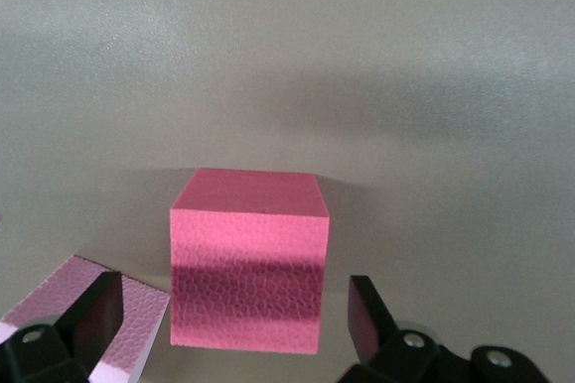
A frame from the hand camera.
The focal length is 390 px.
**Question:** Width of the pink block at (249, 229) please. No need to be exact. Answer in a sentence.
**Answer:** The estimated width of the pink block at (249, 229) is 60 mm.

